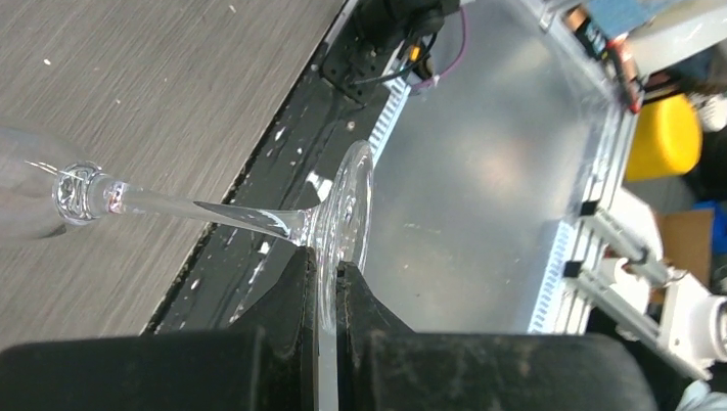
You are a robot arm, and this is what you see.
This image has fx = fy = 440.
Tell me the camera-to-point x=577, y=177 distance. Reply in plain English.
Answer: The camera is 29.7in from point x=577, y=177.
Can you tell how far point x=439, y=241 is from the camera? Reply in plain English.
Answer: Approximately 22.8in.
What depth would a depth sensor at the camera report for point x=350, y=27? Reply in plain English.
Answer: Its depth is about 21.0in.
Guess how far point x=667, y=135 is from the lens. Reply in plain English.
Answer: About 74.8in from the camera.
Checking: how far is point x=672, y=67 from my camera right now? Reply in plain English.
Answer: Close to 55.0in.
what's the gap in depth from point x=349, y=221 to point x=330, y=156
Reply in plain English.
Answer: Just about 14.0in.
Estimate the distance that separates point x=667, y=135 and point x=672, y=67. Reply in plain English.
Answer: That's roughly 24.0in.
